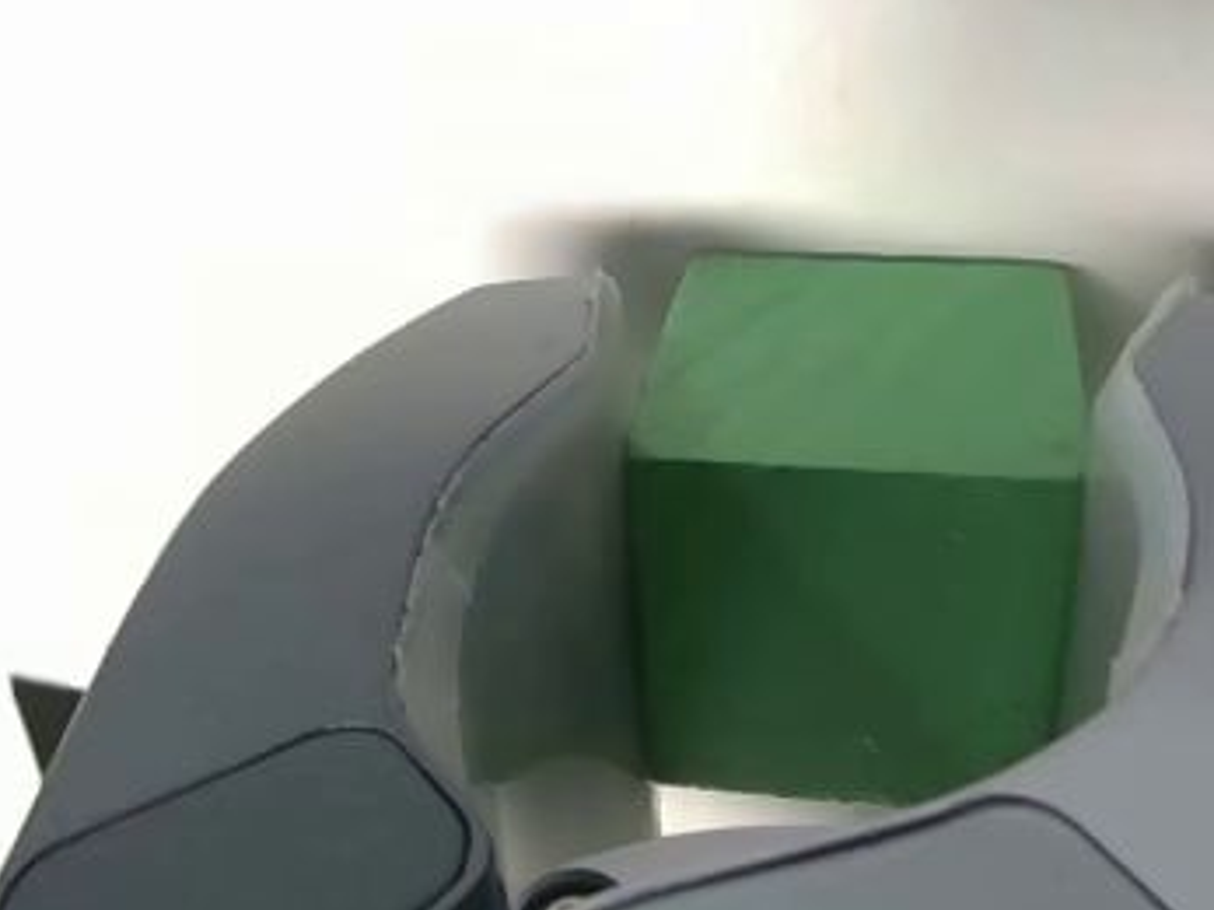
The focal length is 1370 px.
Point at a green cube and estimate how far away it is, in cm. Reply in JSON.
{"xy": [858, 432], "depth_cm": 11.6}
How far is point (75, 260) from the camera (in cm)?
17.5
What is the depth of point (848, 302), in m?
0.14
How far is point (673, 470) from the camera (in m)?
0.12
